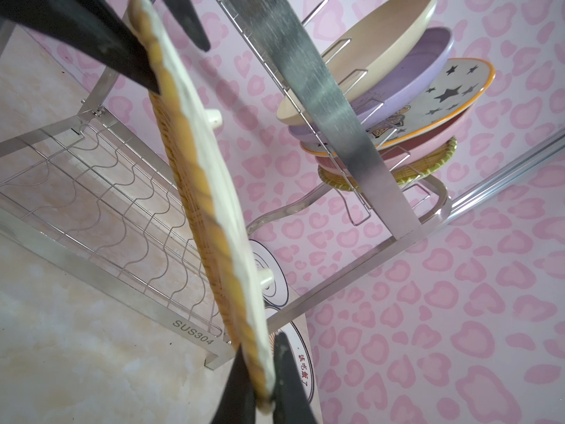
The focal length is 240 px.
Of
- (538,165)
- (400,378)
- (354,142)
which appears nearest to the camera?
(354,142)

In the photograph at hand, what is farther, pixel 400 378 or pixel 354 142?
pixel 400 378

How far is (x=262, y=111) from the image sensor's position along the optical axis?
60.1 centimetres

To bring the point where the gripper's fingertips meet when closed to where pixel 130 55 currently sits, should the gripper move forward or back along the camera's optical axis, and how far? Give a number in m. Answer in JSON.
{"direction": "back", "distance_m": 0.029}

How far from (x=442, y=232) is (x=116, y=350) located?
0.814m

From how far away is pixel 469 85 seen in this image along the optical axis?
0.909ft

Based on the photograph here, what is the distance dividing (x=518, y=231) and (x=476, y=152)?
0.690 ft

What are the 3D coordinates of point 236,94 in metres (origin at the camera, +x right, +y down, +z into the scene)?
(-0.115, -0.270, 0.578)

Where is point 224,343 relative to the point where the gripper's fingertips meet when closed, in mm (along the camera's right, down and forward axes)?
(-76, 127, 243)

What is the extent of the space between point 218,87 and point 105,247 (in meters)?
0.420

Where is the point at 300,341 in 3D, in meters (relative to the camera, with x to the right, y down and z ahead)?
(0.042, 0.310, 0.610)

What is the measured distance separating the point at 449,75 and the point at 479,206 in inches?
21.29

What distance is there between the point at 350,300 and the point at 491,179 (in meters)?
0.504

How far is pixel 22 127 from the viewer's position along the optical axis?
0.330 meters

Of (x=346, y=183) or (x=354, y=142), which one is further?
(x=346, y=183)

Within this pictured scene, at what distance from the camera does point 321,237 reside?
0.776m

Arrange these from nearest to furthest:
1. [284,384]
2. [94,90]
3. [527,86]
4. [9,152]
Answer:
[284,384], [9,152], [94,90], [527,86]

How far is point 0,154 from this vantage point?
24.3 centimetres

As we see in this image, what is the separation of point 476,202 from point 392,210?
0.617 m

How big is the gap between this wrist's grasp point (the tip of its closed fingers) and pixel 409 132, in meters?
0.236

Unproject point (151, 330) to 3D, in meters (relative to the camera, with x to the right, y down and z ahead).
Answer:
(-0.189, 0.159, 0.324)

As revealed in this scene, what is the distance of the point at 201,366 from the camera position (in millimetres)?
360

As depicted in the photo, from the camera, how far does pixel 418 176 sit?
29.0 centimetres

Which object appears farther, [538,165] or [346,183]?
[538,165]

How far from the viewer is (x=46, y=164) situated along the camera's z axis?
1.074ft

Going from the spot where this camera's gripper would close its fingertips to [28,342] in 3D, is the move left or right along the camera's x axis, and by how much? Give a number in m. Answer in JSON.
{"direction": "left", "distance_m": 0.244}

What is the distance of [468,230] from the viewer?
691 millimetres
